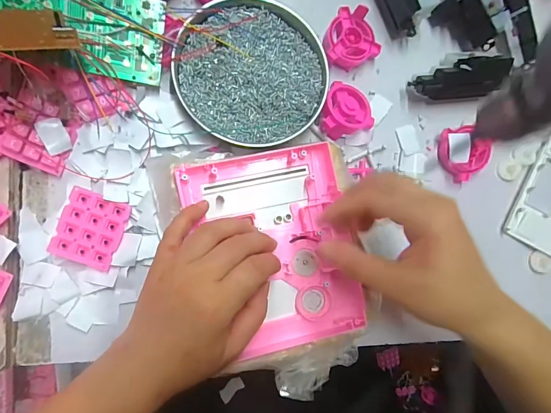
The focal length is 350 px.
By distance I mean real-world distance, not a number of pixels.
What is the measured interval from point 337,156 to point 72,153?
0.233 metres

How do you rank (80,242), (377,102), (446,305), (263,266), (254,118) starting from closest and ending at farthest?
(446,305) → (263,266) → (80,242) → (254,118) → (377,102)

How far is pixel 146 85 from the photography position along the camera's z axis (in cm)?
31.3

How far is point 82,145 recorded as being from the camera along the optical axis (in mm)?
305

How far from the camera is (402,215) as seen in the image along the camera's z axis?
21.8 cm

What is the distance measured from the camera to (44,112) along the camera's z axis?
0.293 m

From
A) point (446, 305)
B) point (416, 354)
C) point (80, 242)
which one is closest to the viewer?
point (446, 305)

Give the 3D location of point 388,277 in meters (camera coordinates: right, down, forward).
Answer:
(0.071, 0.045, 0.220)

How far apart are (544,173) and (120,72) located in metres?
0.434

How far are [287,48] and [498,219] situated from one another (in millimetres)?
278

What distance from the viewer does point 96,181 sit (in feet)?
1.006

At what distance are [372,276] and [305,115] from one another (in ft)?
0.554

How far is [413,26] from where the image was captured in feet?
1.176

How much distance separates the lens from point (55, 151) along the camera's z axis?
29.4 centimetres

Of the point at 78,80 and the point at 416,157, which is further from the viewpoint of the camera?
the point at 416,157

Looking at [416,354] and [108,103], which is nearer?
[108,103]

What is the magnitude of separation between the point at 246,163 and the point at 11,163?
19.4cm

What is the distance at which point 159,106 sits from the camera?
0.315 meters

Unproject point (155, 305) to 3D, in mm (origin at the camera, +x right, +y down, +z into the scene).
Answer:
(-82, 68, 233)

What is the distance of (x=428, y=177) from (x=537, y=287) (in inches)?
6.51

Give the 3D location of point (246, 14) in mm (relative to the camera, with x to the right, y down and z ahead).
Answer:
(-27, -177, 331)

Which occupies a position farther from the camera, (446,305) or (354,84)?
(354,84)

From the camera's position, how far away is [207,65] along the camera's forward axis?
32.3cm
